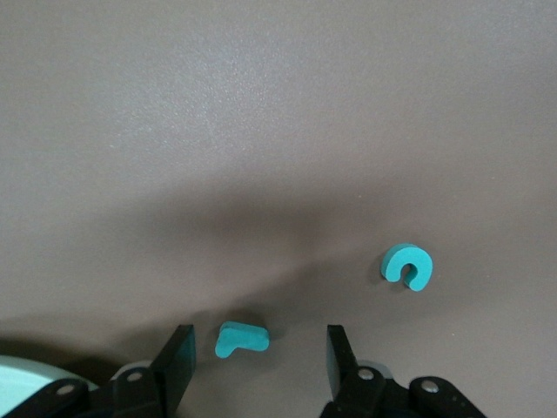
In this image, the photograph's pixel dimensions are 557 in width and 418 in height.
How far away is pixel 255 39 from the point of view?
153 millimetres

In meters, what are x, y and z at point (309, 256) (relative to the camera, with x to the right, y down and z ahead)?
(0.014, 0.022, 0.172)

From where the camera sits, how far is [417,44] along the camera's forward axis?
0.528 ft

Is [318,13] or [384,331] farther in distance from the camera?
[384,331]

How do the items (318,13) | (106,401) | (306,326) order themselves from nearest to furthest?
(106,401) → (318,13) → (306,326)

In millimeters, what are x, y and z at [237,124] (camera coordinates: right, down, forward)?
(-21, -41, 158)

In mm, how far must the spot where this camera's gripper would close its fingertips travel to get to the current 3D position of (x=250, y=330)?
8

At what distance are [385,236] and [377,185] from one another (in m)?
0.027

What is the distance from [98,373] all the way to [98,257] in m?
0.061

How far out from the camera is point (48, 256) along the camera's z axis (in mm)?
159

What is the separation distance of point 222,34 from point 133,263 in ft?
0.378

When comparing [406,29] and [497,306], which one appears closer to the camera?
[406,29]

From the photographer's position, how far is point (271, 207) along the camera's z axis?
0.545 feet

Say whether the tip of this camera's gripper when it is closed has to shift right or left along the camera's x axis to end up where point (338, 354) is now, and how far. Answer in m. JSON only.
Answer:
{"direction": "right", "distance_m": 0.032}

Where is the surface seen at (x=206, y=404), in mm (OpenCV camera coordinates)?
(-40, 103, 179)

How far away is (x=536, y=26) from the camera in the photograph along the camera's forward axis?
16.5cm

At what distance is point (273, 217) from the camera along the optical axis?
167 millimetres

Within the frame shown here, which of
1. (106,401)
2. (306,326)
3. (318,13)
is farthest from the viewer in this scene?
(306,326)

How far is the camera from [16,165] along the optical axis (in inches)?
5.97

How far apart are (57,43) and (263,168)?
4.13 inches

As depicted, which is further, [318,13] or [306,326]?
[306,326]

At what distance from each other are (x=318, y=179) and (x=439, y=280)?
3.43 inches

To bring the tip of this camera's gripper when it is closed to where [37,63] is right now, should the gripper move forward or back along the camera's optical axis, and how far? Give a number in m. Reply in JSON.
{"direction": "back", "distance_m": 0.018}

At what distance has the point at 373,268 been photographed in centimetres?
17.7

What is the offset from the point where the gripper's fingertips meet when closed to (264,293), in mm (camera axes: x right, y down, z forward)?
(2, -21, 9)

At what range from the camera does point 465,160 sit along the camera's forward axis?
17.2 cm

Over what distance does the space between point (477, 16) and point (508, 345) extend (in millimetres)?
178
